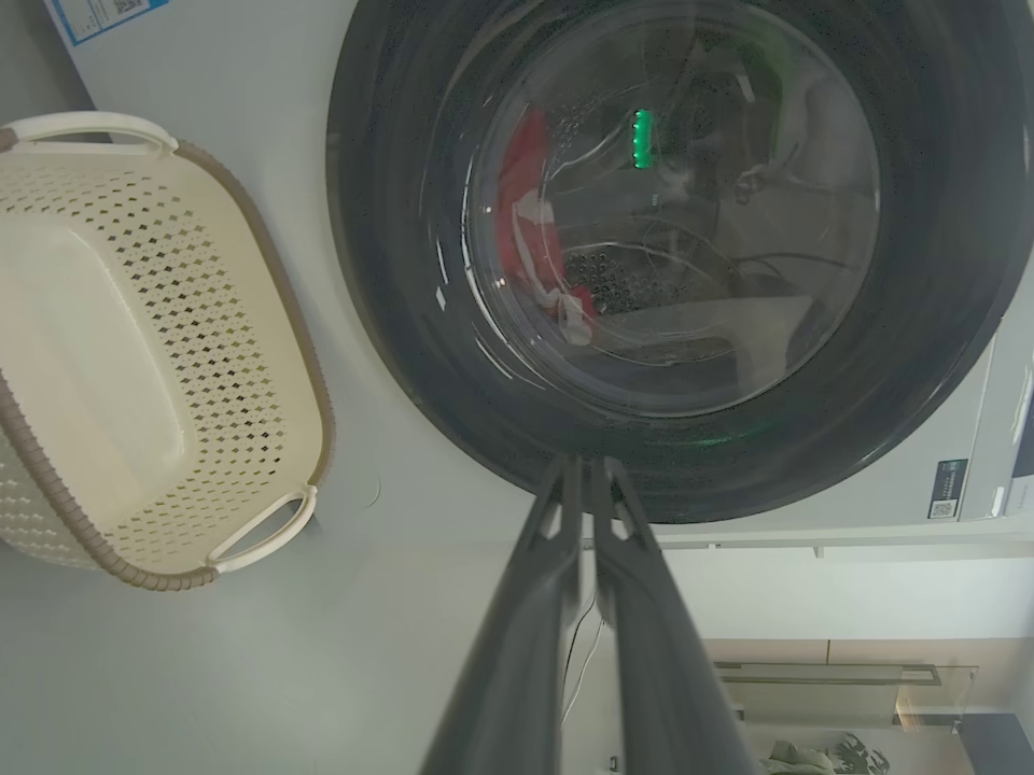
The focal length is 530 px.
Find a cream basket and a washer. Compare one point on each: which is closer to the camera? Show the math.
Cream basket: at (103, 375), depth ≈ 40.8 cm
Washer: at (850, 186), depth ≈ 35.0 cm
Depths: 35.0 < 40.8
Closer: washer
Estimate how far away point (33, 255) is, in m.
0.351
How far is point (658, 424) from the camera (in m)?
0.444
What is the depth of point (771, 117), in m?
0.346
